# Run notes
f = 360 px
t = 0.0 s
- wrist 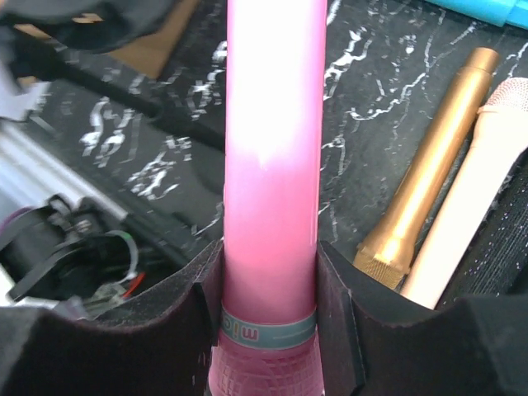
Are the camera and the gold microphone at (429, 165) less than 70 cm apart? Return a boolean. True
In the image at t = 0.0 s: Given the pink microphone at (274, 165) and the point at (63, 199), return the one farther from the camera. The point at (63, 199).
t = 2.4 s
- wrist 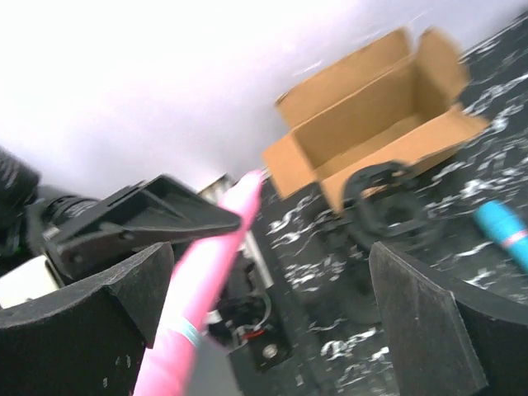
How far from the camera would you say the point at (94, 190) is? Approximately 73.0 cm.
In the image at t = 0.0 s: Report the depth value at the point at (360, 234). Approximately 35.4 cm.
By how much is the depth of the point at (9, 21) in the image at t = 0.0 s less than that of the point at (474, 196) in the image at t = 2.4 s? 43.3 cm.
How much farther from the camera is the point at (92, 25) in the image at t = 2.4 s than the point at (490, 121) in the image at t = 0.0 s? 22.3 cm.
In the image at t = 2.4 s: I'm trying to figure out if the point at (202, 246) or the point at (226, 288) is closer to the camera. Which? The point at (202, 246).
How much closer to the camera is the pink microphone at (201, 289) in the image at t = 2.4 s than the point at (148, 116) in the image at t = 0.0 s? 23.7 cm.
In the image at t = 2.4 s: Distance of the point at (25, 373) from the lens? Approximately 6.3 cm.
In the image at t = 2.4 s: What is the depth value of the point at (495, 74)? Approximately 67.8 cm.
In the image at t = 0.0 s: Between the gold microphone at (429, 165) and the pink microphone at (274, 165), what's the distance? Approximately 24.0 cm.
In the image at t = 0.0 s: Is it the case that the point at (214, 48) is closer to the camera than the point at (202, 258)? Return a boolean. False
